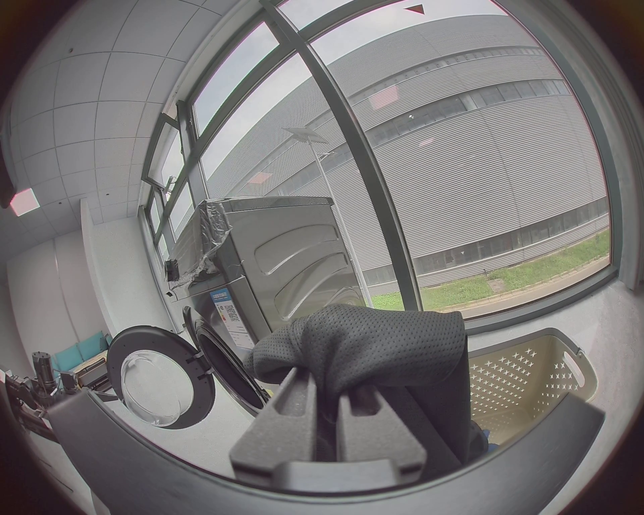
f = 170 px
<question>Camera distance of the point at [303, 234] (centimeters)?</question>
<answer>It's 37.5 centimeters away.</answer>
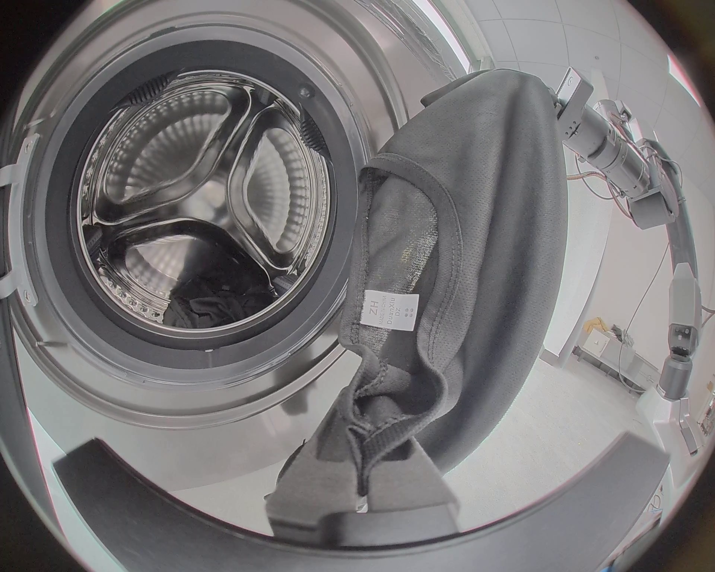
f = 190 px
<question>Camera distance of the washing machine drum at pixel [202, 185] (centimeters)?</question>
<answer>It's 27.5 centimeters away.</answer>
